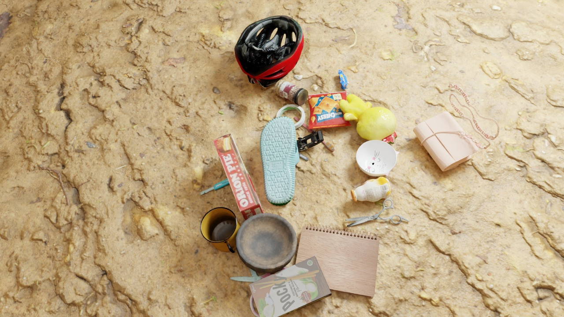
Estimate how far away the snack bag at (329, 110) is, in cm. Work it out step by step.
Opposite edges: (308, 123), (350, 123)
Physical size: about 13.4 cm
Apparent size = 350 - 308 = 42 px
Focal length: about 400 px
Depth = focal length * physical size / apparent size = 400 * 13.4 / 42 = 127.6 cm
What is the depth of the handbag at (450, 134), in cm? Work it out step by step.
Opposite edges: (490, 118), (441, 170)
Physical size: about 20.1 cm
Apparent size = sqrt((490 - 441)^2 + (170 - 118)^2) = 71 px
Depth = focal length * physical size / apparent size = 400 * 20.1 / 71 = 113.2 cm
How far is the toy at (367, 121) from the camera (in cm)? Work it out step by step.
Opposite edges: (338, 103), (395, 128)
Physical size: about 19.0 cm
Apparent size = sqrt((395 - 338)^2 + (128 - 103)^2) = 62 px
Depth = focal length * physical size / apparent size = 400 * 19.0 / 62 = 122.6 cm
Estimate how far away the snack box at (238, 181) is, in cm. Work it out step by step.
Opposite edges: (222, 136), (253, 215)
Physical size: about 24.5 cm
Apparent size = sqrt((253 - 222)^2 + (215 - 136)^2) = 85 px
Depth = focal length * physical size / apparent size = 400 * 24.5 / 85 = 115.3 cm
